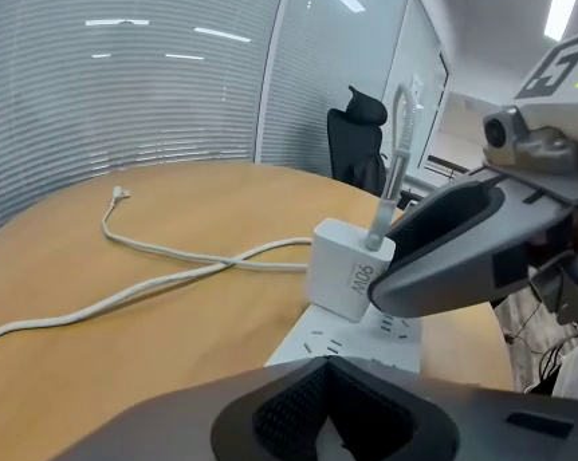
Input: Depth estimate for the surface at (221,207), please. Use mm.
Output: 340 millimeters.
Input: Range to the surface at (228,113)? Use mm.
Output: 774 millimeters.
Input: What's the range from the camera to the surface at (187,176)? Use mm.
Output: 499 millimeters.
Input: Does the camera see the surface at (189,152) at a greater distance than the surface at (272,343)?
Output: Yes.
Input: Can you tell how far the surface at (234,308) is from the camera? Use mm.
Output: 155 millimeters.
Input: Where along the depth axis is the surface at (486,378), counting from the camera? Use mm.
Output: 90 millimeters.
Input: The surface at (234,308) to the surface at (189,152), how far? Use mm.
Output: 771 millimeters.
